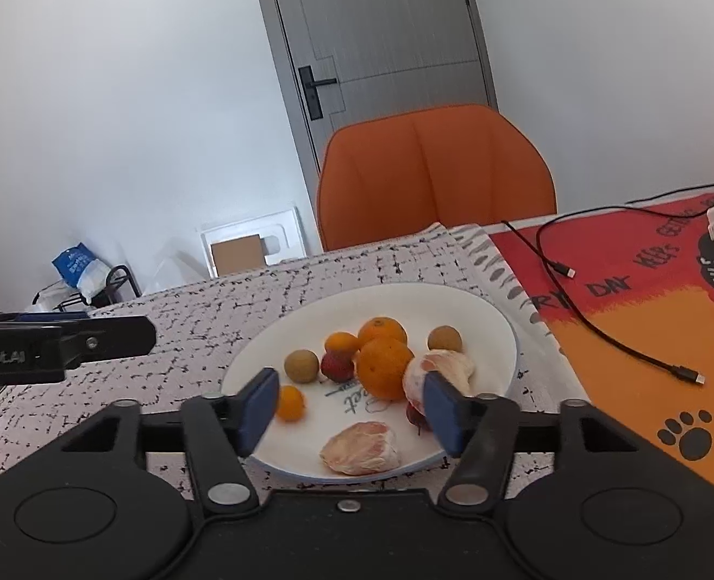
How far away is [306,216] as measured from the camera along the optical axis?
177.9cm

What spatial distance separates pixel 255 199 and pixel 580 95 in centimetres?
136.1

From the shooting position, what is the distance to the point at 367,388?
0.27 meters

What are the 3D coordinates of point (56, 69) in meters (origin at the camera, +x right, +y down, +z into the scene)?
(-1.496, -1.089, 1.379)

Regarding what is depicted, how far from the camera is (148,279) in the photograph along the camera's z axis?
6.176 feet

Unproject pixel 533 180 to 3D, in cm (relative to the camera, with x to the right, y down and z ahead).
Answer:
(34.6, -21.1, 72.0)

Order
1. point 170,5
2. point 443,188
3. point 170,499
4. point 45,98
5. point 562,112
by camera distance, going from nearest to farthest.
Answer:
point 170,499 → point 443,188 → point 562,112 → point 170,5 → point 45,98

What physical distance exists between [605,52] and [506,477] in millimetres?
1053

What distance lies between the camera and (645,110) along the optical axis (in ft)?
2.15

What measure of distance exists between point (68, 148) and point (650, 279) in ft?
7.39

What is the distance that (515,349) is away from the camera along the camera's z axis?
0.774 feet

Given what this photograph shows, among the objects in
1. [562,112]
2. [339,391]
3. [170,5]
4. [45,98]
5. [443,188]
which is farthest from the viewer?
[45,98]

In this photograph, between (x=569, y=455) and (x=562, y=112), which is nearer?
(x=569, y=455)

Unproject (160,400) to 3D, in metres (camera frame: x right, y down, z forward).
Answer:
(-0.179, 0.102, 0.331)

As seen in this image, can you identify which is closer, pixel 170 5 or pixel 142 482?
pixel 142 482

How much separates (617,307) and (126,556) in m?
0.38

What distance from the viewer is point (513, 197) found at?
74.6 cm

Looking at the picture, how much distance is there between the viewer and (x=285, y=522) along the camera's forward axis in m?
0.05

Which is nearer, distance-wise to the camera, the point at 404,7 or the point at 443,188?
the point at 443,188

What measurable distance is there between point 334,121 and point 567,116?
94.3cm

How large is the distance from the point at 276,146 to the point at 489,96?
947 millimetres

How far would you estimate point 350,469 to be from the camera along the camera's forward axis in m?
0.18

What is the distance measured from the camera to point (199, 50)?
1.43 meters
